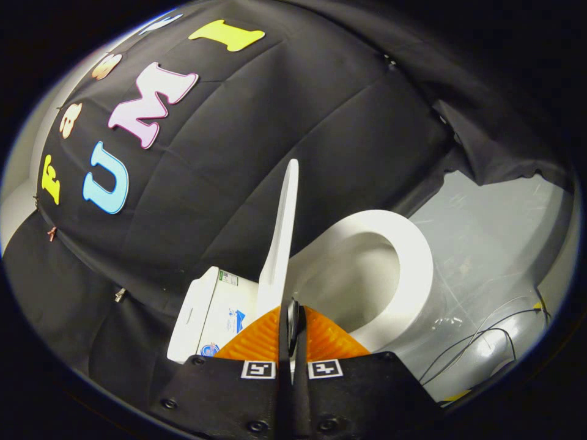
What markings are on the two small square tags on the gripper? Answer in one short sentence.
They have black and white blocky patterns, like fiducial markers.
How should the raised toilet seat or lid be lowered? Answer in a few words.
Slowly, without letting it slam
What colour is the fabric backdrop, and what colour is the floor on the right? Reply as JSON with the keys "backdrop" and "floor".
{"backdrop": "black", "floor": "grey"}
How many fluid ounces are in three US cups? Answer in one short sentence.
Three US cups hold 24 US fluid ounces.
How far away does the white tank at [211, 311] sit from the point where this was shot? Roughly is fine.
About 43 centimeters
